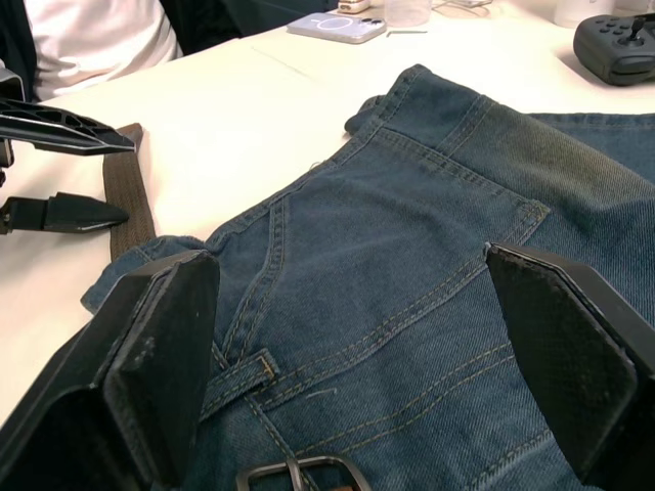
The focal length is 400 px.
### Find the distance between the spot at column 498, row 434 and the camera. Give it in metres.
0.144

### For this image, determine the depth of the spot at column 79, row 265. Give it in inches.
10.5

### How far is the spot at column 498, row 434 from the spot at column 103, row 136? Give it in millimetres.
251

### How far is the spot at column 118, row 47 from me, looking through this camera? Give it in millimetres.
851

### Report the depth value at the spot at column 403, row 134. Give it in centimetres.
30.5

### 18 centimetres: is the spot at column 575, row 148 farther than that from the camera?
yes

